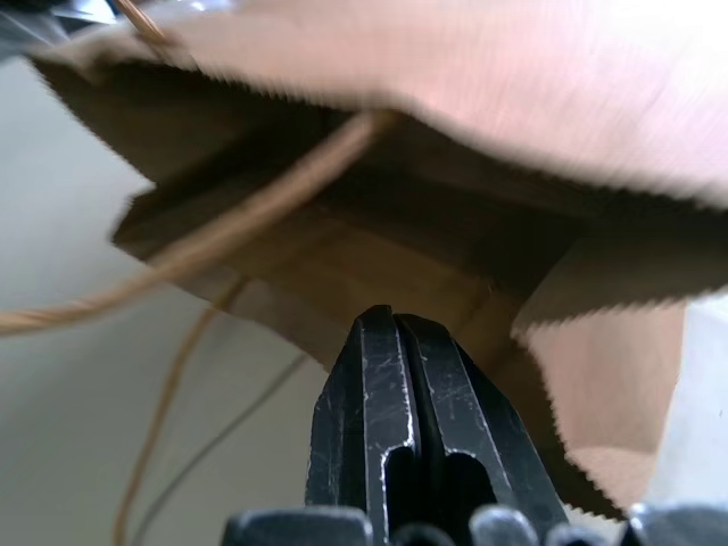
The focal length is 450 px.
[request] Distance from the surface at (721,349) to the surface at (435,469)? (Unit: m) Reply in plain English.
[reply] Straight-line distance, the surface at (435,469) to the surface at (721,349): 0.159 m.
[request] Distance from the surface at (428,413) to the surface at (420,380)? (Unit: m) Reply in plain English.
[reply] Straight-line distance, the surface at (420,380) to the surface at (428,413): 0.006 m.
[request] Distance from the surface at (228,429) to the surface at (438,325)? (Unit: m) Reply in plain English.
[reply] Straight-line distance, the surface at (438,325) to the surface at (228,429): 0.125 m.
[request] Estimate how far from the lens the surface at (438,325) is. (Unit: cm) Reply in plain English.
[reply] Relative to the camera, the surface at (438,325) sits at a depth of 8.1 cm.
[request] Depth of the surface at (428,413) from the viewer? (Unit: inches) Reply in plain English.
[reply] The surface at (428,413) sits 2.5 in from the camera.
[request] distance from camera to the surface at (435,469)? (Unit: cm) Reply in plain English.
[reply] The range from the camera to the surface at (435,469) is 5.9 cm.
